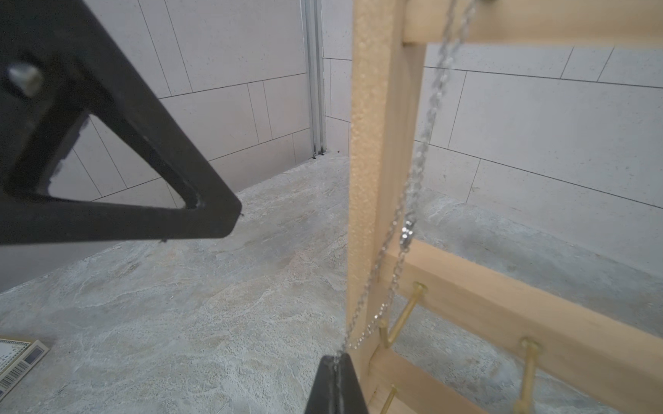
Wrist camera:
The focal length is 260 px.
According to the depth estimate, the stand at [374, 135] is 8.1 centimetres from the camera.
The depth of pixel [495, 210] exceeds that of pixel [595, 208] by 10.1 centimetres.
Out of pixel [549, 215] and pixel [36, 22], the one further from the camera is pixel [549, 215].
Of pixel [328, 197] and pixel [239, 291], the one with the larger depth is pixel [328, 197].
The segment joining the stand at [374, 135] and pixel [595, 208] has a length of 45.1 centimetres.
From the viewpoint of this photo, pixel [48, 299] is 33.6 centimetres away.
